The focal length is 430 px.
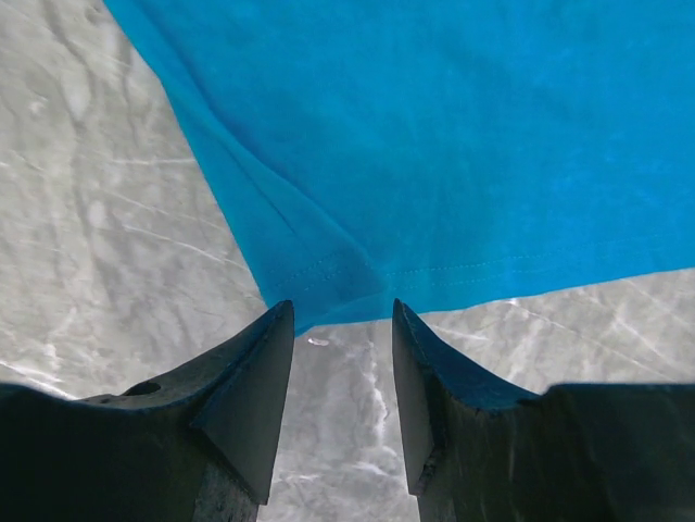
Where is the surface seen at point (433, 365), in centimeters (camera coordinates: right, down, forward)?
(1.6, 2.2, 8.8)

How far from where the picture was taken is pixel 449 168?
0.149m

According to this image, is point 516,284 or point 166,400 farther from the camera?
point 516,284

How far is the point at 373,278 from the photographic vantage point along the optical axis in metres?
0.167

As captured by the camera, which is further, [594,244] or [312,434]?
[312,434]

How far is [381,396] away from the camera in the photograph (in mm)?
202

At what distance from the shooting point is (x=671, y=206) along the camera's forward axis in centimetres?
16.7

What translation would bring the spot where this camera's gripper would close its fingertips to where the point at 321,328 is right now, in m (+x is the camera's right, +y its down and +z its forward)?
(-0.009, 0.011, 0.029)

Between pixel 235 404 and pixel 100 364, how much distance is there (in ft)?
0.411

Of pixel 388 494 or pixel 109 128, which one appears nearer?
pixel 109 128

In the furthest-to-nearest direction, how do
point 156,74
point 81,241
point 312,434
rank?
point 312,434, point 81,241, point 156,74

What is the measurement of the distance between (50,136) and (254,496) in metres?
0.121

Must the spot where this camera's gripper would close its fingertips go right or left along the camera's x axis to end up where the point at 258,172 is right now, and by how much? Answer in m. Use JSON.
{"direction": "left", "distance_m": 0.027}

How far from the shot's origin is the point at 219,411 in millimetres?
73

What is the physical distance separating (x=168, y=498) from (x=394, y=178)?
11.5 centimetres

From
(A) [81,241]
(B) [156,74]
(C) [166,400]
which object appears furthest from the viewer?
(A) [81,241]

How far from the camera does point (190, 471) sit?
62 mm

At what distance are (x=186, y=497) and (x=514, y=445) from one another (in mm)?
51

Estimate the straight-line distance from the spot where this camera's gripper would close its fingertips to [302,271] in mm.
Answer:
24

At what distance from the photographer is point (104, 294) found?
0.522 feet

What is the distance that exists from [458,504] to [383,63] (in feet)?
0.386

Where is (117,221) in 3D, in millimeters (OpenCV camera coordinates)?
(-82, -13, 146)

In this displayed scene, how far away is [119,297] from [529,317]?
0.169 m

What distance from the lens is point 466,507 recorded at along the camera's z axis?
0.061 m

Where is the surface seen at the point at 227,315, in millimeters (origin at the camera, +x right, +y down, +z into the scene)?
(-51, 23, 170)

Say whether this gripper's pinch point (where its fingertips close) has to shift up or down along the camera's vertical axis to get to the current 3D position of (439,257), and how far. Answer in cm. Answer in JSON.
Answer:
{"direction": "up", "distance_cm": 1.9}

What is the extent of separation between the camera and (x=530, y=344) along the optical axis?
197 mm
